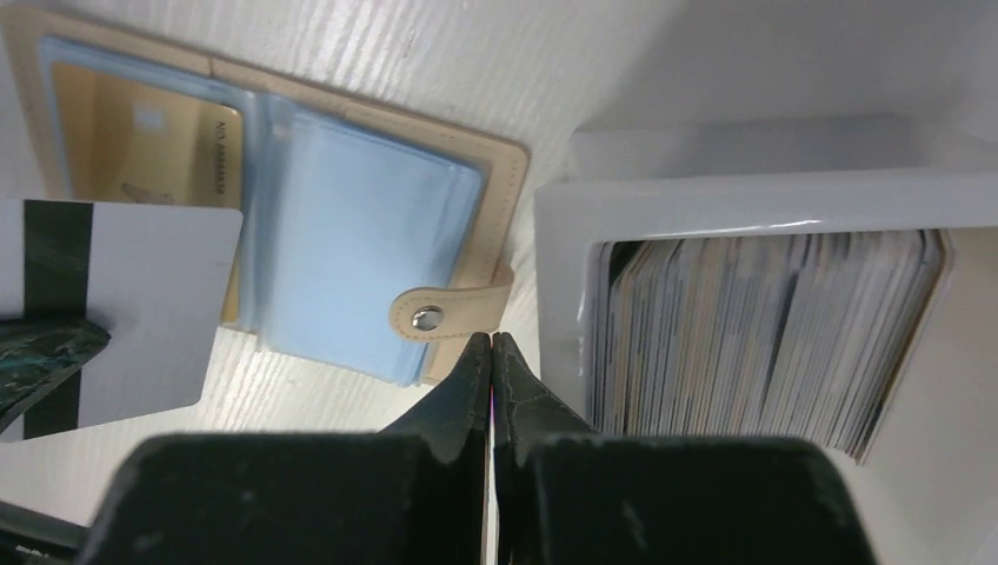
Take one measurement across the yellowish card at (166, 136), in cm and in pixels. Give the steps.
True size ~ 5.8 cm
Edge pixels: (61, 130), (241, 141)
Apparent size = sqrt((241 - 61)**2 + (141 - 130)**2) = 180 px
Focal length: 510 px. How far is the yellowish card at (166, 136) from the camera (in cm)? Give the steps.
Depth = focal length * true size / apparent size = 510 * 5.8 / 180 = 16.4 cm
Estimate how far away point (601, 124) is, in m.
0.157
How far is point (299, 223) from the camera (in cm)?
17.8
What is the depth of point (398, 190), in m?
0.166
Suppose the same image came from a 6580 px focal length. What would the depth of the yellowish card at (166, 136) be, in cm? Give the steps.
Depth = focal length * true size / apparent size = 6580 * 5.8 / 180 = 212.0 cm
